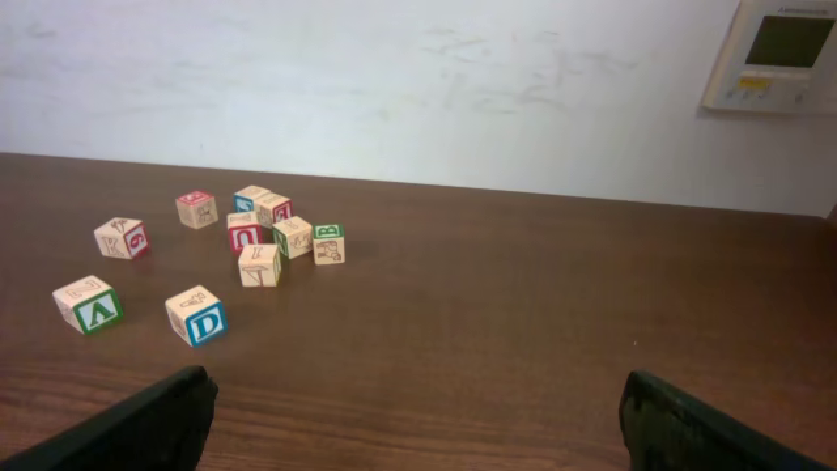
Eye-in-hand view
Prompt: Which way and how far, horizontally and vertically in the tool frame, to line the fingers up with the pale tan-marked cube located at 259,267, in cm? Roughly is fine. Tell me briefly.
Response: Shift 14 centimeters left and 11 centimeters down.

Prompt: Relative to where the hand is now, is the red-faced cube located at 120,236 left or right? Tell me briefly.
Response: Left, as far as I can tell.

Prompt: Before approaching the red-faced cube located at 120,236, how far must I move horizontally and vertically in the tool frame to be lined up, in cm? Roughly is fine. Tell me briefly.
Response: The gripper should go 28 centimeters left and 10 centimeters down.

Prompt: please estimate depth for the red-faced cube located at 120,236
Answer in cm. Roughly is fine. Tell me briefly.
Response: 41 centimeters from the camera.

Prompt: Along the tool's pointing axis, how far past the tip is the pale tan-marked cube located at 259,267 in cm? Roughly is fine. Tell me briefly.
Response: Estimated 26 centimeters.

